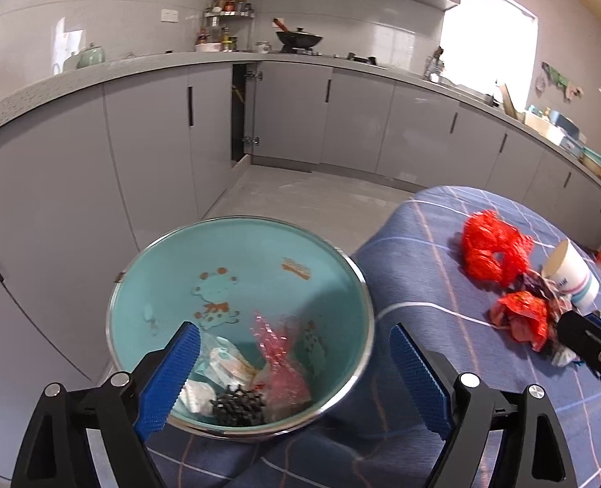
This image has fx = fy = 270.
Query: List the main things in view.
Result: Gripper fingers, basin, crumpled plastic, patterned cloth, paper cup, cabinets, countertop, wok
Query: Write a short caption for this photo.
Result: A two-fingered gripper with blue pads reaches toward a teal basin holding crumpled wrappers in a kitchen.
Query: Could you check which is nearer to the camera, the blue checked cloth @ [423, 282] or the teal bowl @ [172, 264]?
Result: blue checked cloth
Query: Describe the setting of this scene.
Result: It is a kitchen with grey cabinets under a long countertop and a blue cloth with lines in the foreground.
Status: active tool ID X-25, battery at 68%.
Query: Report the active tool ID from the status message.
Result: The active tool ID is X-25.
